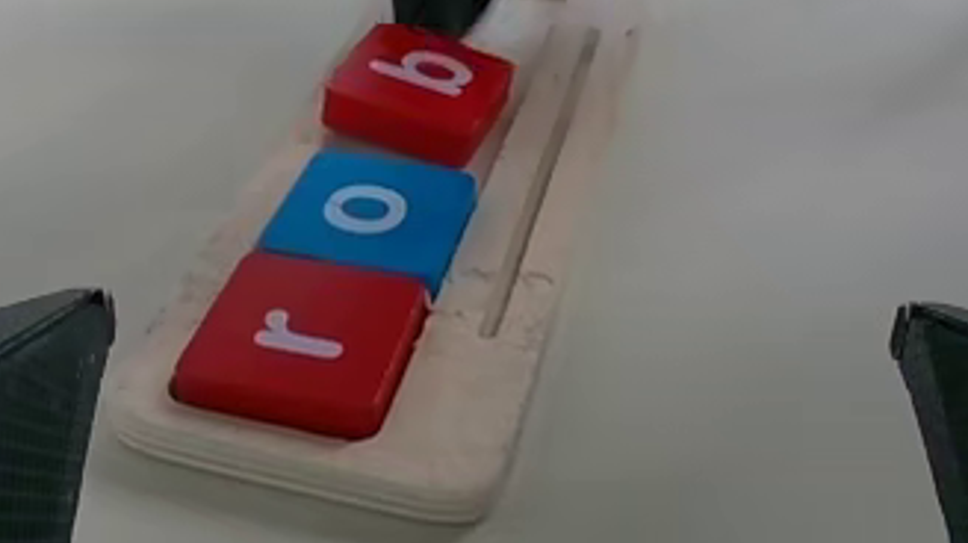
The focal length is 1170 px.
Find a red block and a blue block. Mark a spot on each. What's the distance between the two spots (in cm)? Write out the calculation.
Red block: pixel (302, 340), depth ≈ 18.7 cm
Blue block: pixel (376, 213), depth ≈ 21.6 cm
Offset in the image plane ≈ 2.4 cm
Depth offset = 21.6 - 18.7 = 2.9 cm
Total distance = √(offset in the image plane² + depth offset²) = √(2.4² + 2.9²) = 3.8 cm
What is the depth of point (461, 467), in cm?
17.4
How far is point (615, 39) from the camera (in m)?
0.283
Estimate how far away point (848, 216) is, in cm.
23.3
